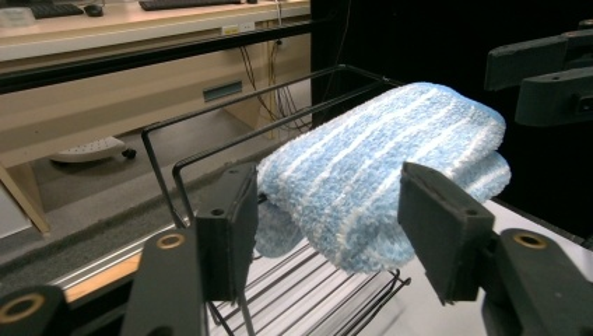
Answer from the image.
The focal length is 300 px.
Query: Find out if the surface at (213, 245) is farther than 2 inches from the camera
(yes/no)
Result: yes
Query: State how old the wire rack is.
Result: Can't tell from the photo.
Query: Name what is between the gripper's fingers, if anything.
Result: A blue-and-white striped towel.
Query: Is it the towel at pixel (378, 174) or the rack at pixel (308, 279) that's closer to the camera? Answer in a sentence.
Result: In the comparison between the towel at pixel (378, 174) and the rack at pixel (308, 279), the closer to the camera is the towel.
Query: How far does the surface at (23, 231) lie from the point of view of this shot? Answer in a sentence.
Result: The z-distance from the camera to the surface at (23, 231) is 47.1 inches.
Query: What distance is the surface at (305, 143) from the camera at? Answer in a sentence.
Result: Along the camera's viewing axis, the surface at (305, 143) is 6.0 inches out.
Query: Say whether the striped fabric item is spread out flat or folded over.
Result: Folded over.
